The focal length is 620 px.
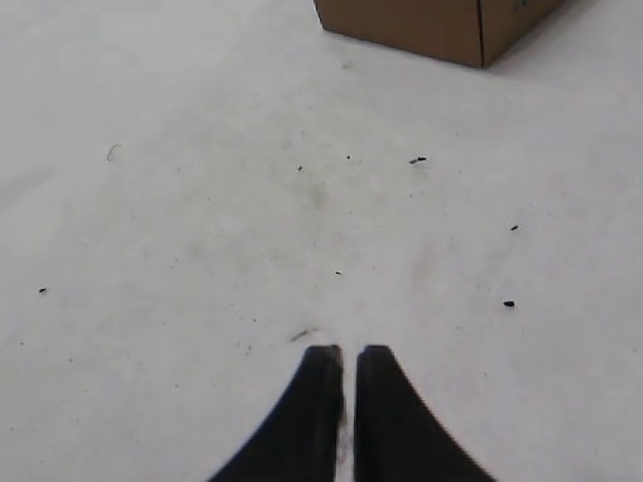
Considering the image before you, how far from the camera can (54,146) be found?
1.544 ft

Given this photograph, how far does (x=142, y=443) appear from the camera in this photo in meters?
0.270

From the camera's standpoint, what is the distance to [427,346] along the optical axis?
0.267m

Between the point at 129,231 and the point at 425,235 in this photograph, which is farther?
the point at 129,231

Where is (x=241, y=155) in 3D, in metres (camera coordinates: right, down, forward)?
(-0.051, -0.055, 0.403)

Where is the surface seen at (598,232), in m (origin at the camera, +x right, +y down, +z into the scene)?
(0.129, -0.004, 0.285)

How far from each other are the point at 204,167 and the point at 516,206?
201 millimetres

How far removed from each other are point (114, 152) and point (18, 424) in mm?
210

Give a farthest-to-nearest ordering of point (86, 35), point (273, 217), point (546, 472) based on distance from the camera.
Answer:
1. point (86, 35)
2. point (273, 217)
3. point (546, 472)

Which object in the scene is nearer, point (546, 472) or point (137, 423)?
point (546, 472)

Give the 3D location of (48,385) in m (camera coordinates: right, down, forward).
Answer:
(-0.130, 0.069, 0.307)

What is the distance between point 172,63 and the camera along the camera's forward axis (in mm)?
521

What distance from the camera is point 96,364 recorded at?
0.309m

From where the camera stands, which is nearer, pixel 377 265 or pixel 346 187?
pixel 377 265

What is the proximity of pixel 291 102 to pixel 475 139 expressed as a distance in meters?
0.141

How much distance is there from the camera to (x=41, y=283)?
0.363 metres

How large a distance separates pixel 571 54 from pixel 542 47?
0.071 ft

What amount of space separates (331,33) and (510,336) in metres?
0.315

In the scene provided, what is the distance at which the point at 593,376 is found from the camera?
238mm

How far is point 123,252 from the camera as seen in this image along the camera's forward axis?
1.191 ft

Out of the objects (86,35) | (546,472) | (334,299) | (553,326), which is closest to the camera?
(546,472)

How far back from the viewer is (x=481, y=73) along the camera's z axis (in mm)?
399

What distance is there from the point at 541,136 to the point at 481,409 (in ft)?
0.561
